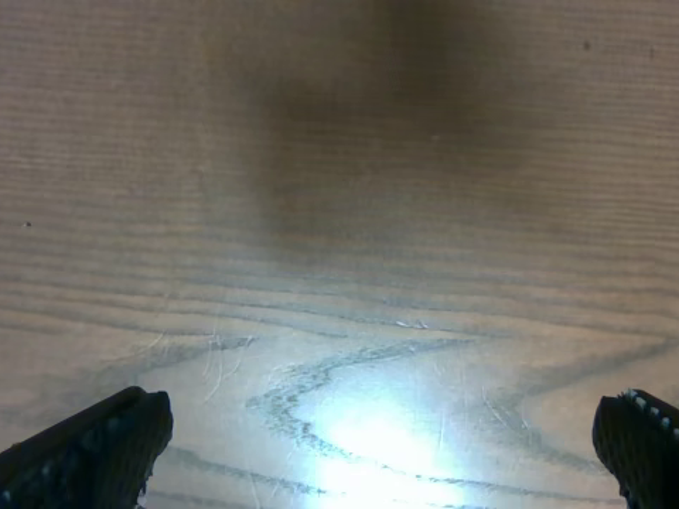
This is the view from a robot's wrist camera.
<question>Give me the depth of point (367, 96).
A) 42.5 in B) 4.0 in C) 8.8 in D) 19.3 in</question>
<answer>C</answer>
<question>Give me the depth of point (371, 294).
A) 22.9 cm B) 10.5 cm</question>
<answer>A</answer>
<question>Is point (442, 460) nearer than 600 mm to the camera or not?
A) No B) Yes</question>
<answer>B</answer>
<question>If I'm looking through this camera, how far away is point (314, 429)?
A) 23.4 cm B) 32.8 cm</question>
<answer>A</answer>
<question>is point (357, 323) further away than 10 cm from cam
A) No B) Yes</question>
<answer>B</answer>
